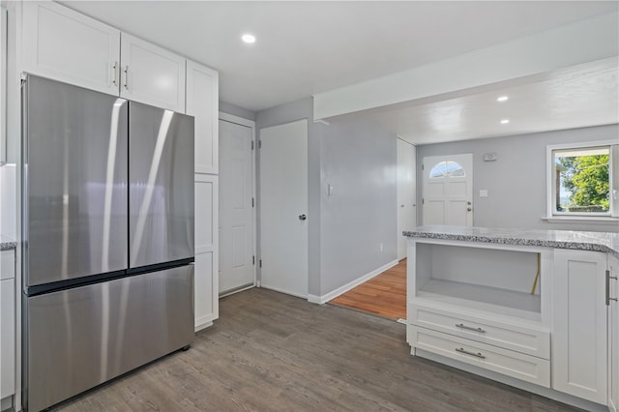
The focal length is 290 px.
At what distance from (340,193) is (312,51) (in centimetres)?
179

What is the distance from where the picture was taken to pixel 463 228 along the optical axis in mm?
2377

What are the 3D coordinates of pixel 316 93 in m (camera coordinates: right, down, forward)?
(0.08, -1.26, 3.26)

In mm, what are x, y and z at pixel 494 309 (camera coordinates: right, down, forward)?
(1255, 698, 1968)

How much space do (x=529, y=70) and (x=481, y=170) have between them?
13.2ft

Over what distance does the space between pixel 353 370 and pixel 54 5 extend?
3.00m

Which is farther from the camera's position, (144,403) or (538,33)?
(538,33)

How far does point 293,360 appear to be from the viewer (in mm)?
2180

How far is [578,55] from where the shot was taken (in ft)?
6.50

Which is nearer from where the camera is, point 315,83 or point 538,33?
point 538,33

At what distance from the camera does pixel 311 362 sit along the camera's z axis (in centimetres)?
215

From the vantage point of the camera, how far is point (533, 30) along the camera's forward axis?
81.0 inches

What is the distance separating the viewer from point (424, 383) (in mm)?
1895

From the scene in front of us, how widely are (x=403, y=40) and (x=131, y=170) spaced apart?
2.17 metres

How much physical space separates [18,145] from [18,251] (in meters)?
0.61

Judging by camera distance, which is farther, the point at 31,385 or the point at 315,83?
the point at 315,83

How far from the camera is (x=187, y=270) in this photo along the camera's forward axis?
2.27 meters

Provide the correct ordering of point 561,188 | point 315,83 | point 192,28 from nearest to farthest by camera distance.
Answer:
point 192,28 → point 315,83 → point 561,188

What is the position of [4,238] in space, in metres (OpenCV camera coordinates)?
(-1.88, 0.20, 1.79)

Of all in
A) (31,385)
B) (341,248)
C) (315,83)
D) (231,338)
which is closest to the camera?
(31,385)

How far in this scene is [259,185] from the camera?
3.91 meters

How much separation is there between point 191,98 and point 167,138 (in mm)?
550

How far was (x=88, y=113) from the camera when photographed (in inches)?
69.3
